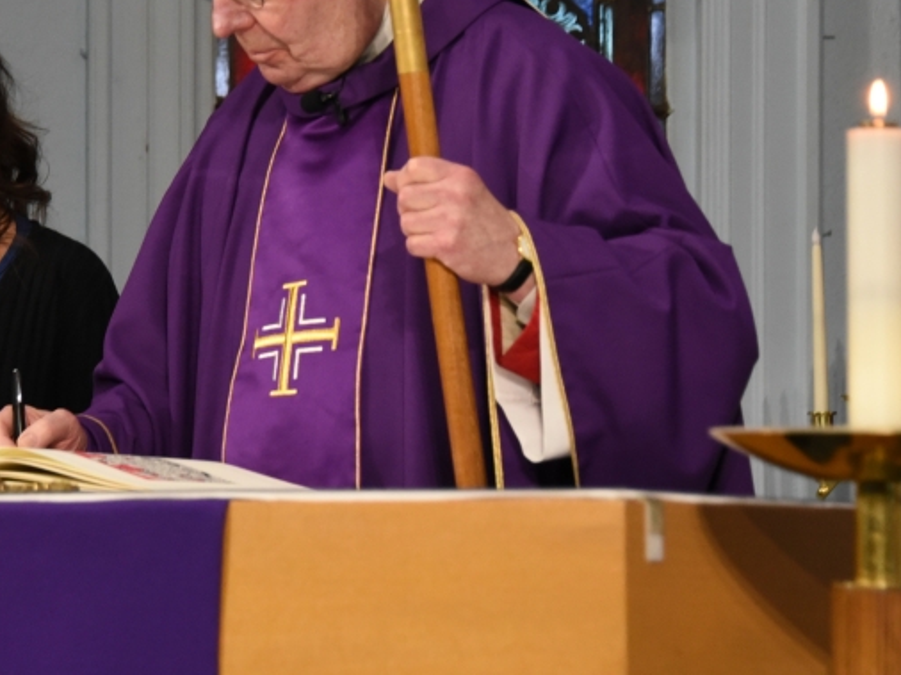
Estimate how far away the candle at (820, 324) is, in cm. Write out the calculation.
Edge pixels: (820, 234), (822, 416)
Real size: about 14.7 cm
Size in the image = sqrt((822 - 820)^2 + (416 - 234)^2) = 182 px
Focal length: about 6710 px
Depth = focal length * real size / size in the image = 6710 * 14.7 / 182 = 542.0 cm
